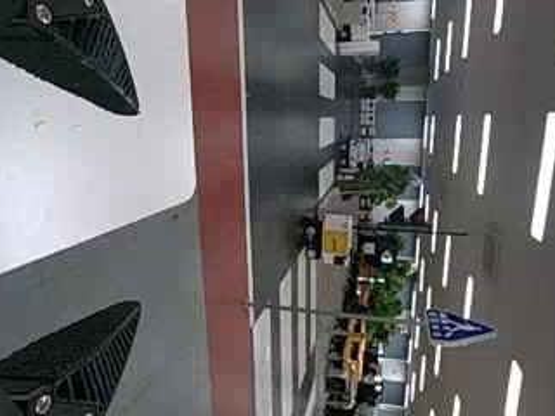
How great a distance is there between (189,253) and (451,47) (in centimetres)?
940.2

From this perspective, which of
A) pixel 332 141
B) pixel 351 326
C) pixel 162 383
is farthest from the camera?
pixel 351 326

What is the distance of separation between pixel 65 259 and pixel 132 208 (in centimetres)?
114.4

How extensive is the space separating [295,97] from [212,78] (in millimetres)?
2458

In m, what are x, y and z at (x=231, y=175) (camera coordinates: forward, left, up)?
(3.001, 0.361, 0.254)

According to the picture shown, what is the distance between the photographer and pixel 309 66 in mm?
5615

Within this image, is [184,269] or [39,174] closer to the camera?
[39,174]

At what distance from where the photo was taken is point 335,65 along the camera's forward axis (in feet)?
26.90

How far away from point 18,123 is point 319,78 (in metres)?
6.55

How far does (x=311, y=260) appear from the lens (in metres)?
6.30

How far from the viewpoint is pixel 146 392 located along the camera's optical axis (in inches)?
79.86

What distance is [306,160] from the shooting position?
5718mm

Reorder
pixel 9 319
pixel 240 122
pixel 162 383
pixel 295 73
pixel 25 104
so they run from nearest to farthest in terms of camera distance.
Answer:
pixel 25 104, pixel 9 319, pixel 162 383, pixel 240 122, pixel 295 73

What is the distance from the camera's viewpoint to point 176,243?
88.66 inches

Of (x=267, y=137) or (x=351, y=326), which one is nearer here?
(x=267, y=137)

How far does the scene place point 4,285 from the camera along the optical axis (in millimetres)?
1242

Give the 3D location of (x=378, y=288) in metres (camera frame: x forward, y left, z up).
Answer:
(11.462, -3.121, -2.474)

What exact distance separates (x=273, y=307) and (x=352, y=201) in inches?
260.34

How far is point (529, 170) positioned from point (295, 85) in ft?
9.62

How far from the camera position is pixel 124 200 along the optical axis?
1.701 ft

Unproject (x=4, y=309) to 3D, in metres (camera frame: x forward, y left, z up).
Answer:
(1.250, 0.893, -0.333)

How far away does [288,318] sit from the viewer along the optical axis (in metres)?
4.98

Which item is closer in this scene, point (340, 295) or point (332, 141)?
point (332, 141)
